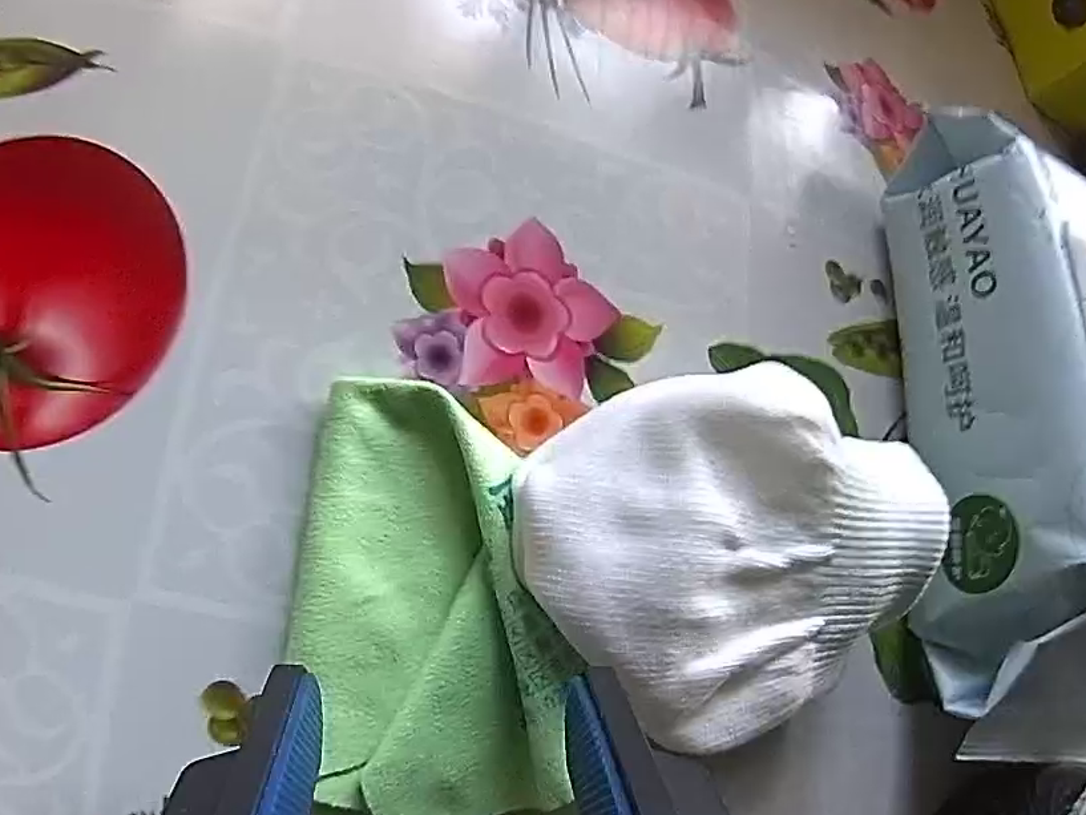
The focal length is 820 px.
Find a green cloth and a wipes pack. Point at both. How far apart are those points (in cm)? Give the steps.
Green cloth: pixel (444, 673), depth ≈ 14.3 cm
Wipes pack: pixel (1050, 410), depth ≈ 15.3 cm
Gap across the image ≈ 15.2 cm
Depth gap = 15.3 - 14.3 = 1.0 cm
Straight-line distance = √(gap across the image² + depth gap²) = √(15.2² + 1.0²) = 15.2 cm
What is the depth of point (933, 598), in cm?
17.7
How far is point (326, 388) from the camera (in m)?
0.157
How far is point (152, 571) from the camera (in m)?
0.142
